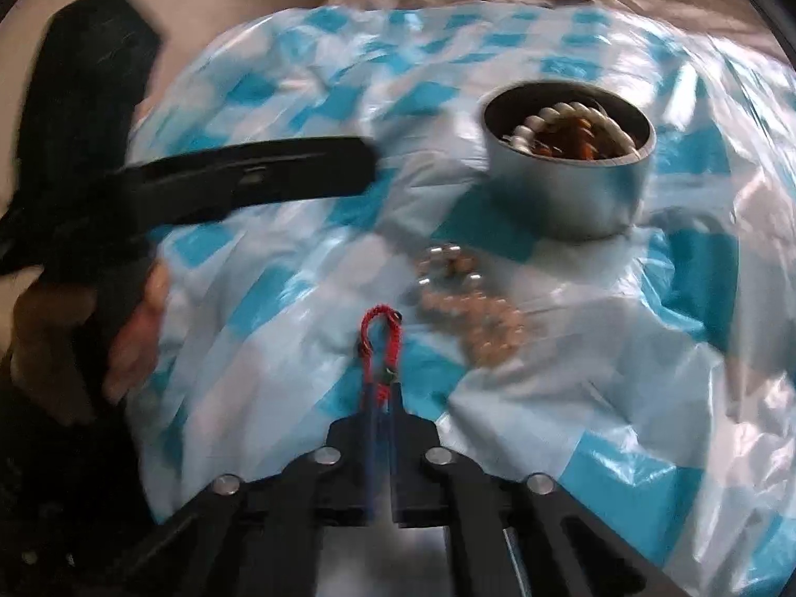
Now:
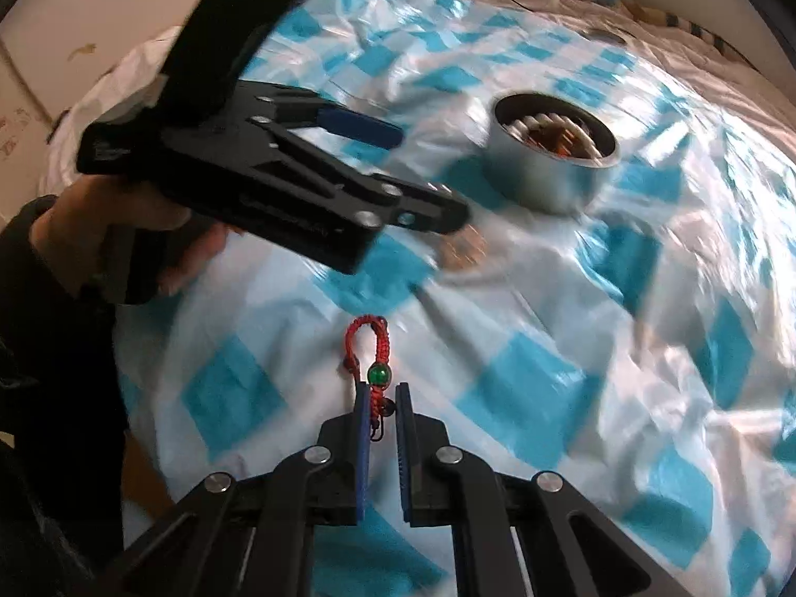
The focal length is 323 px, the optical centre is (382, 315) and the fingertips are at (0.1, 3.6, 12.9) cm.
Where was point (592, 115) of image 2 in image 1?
[602, 90]
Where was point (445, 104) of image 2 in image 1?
[427, 130]
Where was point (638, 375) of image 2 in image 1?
[739, 440]
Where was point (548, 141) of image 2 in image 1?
[563, 139]
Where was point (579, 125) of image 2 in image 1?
[595, 108]
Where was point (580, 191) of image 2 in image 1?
[623, 197]
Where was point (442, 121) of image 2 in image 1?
[429, 152]
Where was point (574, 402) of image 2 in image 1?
[667, 514]
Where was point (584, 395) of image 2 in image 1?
[678, 502]
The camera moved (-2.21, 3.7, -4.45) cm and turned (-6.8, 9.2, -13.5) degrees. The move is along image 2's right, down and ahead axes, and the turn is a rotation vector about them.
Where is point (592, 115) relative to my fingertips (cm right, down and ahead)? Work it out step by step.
In image 1: (602, 90)
Lens distortion: too large to triangulate
Depth by eye ≈ 17.3 cm
Right of the camera ≈ 16.2 cm
Down from the camera ≈ -15.4 cm
Offset = (right, down, depth) − fingertips = (16.2, -15.4, 17.3) − (0.1, 3.6, 12.9) = (16.1, -19.0, 4.4) cm
Would the fingertips close on that exact spot? no
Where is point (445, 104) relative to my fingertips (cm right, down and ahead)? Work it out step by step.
In image 1: (427, 130)
Lens distortion: too large to triangulate
Depth by eye ≈ 24.5 cm
Right of the camera ≈ 5.7 cm
Down from the camera ≈ -19.3 cm
Offset = (right, down, depth) − fingertips = (5.7, -19.3, 24.5) − (0.1, 3.6, 12.9) = (5.6, -22.9, 11.6) cm
Would the fingertips close on that exact spot? no
